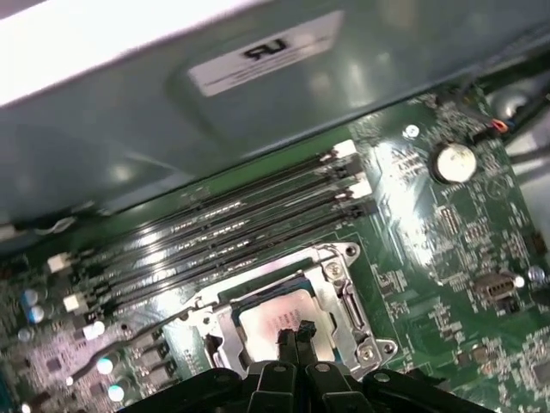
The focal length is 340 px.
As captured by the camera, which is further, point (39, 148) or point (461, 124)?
point (461, 124)

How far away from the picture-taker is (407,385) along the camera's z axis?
0.329ft

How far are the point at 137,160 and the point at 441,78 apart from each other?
0.493 feet

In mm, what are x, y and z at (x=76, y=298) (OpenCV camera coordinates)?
(-94, 42, 162)

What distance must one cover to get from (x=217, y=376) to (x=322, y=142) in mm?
122

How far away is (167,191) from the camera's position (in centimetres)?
17.9

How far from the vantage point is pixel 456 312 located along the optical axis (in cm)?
18.2

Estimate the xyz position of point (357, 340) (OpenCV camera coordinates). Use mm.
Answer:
(44, 67, 177)

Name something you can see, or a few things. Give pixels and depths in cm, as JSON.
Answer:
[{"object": "cpu", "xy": [259, 320], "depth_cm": 17.3}]

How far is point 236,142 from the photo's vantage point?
0.138 metres

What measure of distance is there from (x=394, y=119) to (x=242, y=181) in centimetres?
8.7

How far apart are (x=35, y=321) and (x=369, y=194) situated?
18.0 centimetres

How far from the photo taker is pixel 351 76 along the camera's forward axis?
0.107 meters

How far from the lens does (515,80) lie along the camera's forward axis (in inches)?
7.71

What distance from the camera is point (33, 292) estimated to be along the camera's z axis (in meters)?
0.173

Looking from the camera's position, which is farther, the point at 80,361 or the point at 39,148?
the point at 80,361

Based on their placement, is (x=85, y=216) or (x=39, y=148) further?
(x=85, y=216)

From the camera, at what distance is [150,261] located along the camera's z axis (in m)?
0.179
